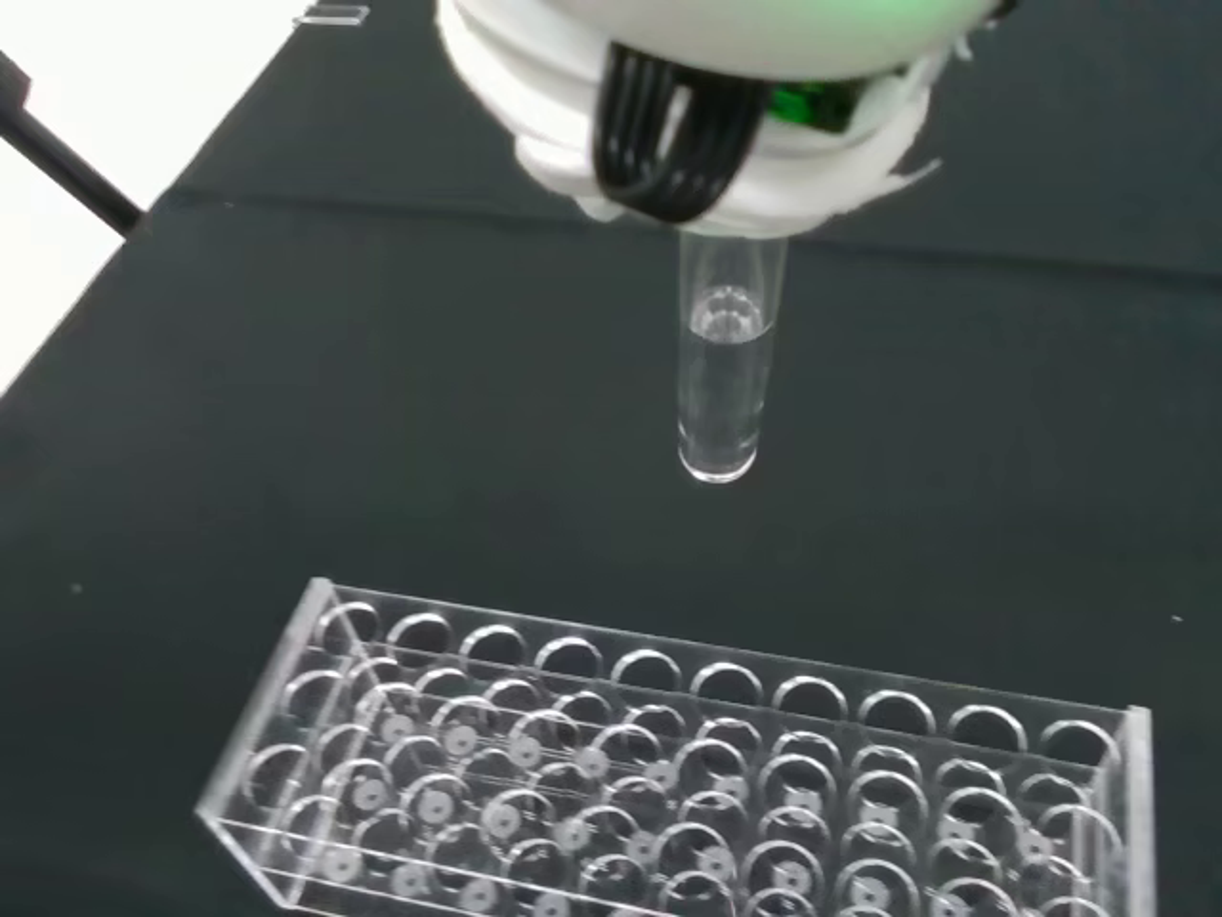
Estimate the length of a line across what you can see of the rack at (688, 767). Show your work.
True span ≈ 25.8 cm
Edges: (236, 733), (1154, 879)
Apparent span = sqrt((1154 - 236)^2 + (879 - 733)^2) = 930 px
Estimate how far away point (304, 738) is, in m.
0.397
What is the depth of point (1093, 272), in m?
0.535
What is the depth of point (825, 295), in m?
0.542
